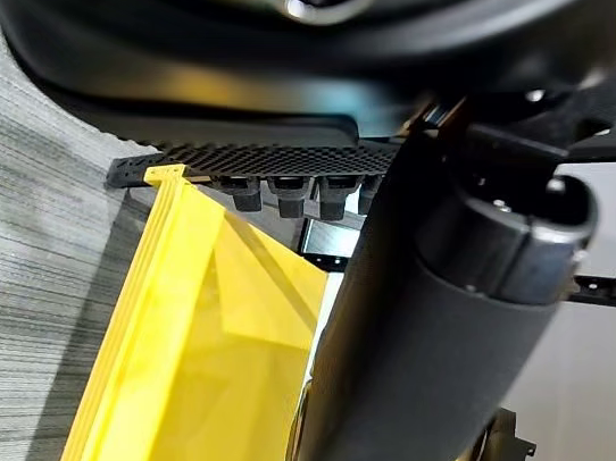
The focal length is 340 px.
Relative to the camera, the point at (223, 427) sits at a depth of 593mm.
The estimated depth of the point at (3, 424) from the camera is 490mm.
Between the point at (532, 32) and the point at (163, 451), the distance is 620mm.
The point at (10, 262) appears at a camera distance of 495mm.
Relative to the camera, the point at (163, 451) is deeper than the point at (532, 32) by 454mm.
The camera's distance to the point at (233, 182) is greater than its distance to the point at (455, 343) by 92mm.
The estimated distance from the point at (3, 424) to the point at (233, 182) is 603mm.
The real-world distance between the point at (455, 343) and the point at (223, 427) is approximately 642mm.
